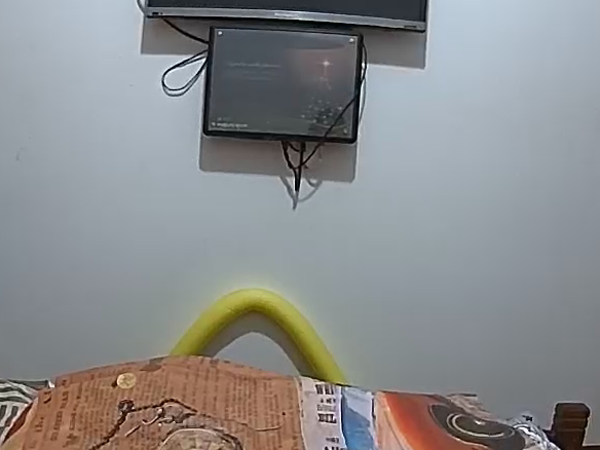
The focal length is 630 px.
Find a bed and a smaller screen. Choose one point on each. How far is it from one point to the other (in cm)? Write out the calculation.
Bed: at (197, 444), depth ≈ 85.5 cm
Smaller screen: at (285, 84), depth ≈ 153.8 cm
Difference in the image plane ≈ 74.6 cm
Depth difference = 153.8 - 85.5 = 68.3 cm
Straight-line distance = √(difference in the image plane² + depth difference²) = √(74.6² + 68.3²) = 101.1 cm
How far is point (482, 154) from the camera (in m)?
1.67
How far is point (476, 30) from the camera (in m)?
1.59
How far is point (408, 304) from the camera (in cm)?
175.9
